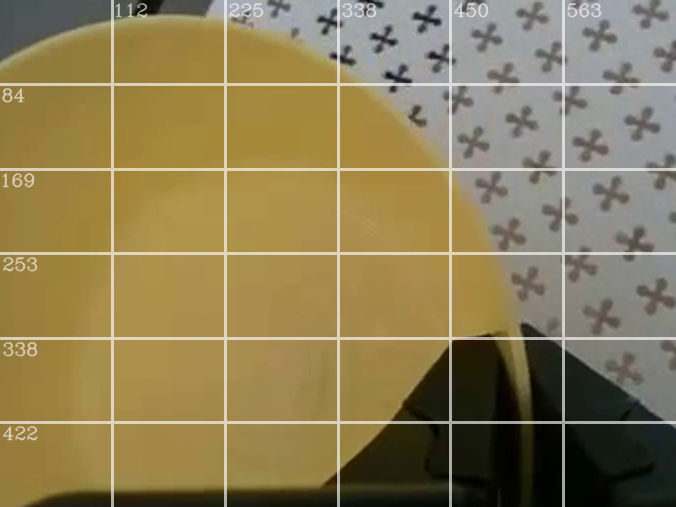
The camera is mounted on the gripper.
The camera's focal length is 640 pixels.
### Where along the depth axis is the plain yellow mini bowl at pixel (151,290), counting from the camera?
about 15.2 centimeters

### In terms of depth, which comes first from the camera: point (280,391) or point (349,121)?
point (349,121)

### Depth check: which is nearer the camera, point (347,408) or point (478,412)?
point (478,412)

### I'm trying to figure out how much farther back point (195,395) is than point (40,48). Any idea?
about 2.9 centimeters

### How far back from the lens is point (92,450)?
about 15.6 centimeters

